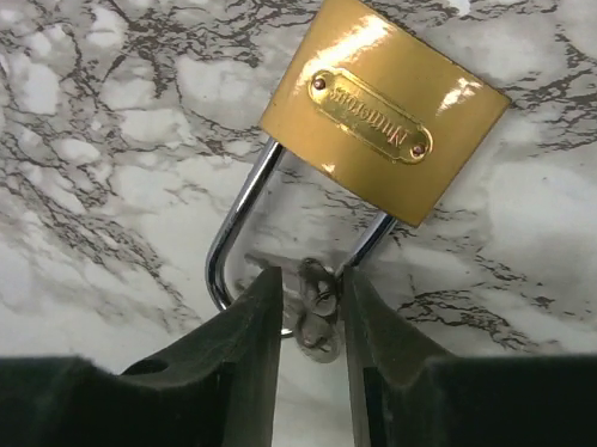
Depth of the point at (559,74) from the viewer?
about 12.1 centimeters

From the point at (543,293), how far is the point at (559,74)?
about 6.2 centimeters

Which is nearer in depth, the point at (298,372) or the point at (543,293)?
the point at (543,293)

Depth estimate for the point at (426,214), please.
about 13.2 centimeters

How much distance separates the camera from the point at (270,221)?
about 16.7 centimeters

